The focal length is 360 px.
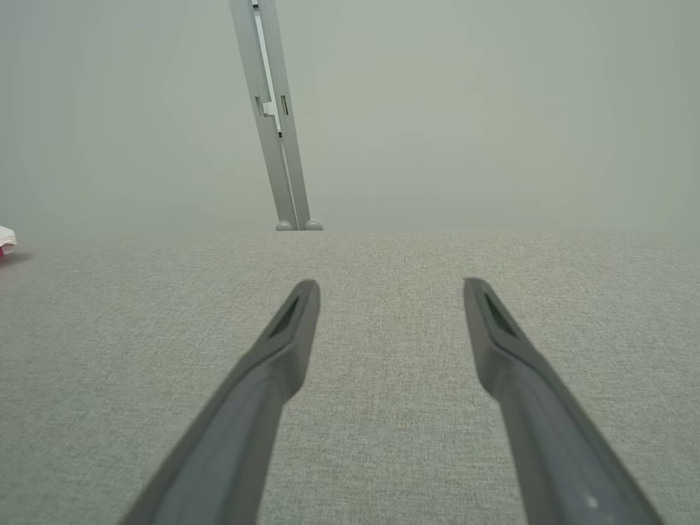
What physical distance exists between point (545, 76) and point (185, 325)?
0.699m

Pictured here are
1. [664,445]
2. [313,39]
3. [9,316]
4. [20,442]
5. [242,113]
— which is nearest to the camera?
[664,445]

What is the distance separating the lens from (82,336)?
31.7cm

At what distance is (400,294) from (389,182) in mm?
482

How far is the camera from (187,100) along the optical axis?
2.394 ft

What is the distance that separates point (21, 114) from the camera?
78.5 cm

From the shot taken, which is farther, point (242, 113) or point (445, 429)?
point (242, 113)

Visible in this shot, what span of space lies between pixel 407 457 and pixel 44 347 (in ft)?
1.016

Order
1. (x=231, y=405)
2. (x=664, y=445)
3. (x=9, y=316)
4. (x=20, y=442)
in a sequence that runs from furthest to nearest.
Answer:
(x=9, y=316) → (x=20, y=442) → (x=664, y=445) → (x=231, y=405)

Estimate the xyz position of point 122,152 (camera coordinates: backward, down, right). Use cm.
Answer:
(-80.5, -23.8, -49.3)

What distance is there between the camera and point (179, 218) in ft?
2.860

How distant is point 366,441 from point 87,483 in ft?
0.525

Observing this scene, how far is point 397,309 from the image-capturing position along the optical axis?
306mm

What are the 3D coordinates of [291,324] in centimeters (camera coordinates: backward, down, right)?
(-9.0, 1.6, -1.4)

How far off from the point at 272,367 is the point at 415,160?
70.5 cm

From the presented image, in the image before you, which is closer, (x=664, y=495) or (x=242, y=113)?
(x=664, y=495)

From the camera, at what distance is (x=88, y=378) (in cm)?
27.4

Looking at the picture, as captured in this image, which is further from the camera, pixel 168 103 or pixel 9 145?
pixel 9 145

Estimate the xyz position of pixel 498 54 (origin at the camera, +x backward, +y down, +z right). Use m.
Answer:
(-0.612, -0.370, 0.263)

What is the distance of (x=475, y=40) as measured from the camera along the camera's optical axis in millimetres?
607

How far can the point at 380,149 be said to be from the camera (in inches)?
28.68

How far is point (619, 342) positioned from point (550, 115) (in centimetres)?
55.2

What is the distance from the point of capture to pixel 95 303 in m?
0.359
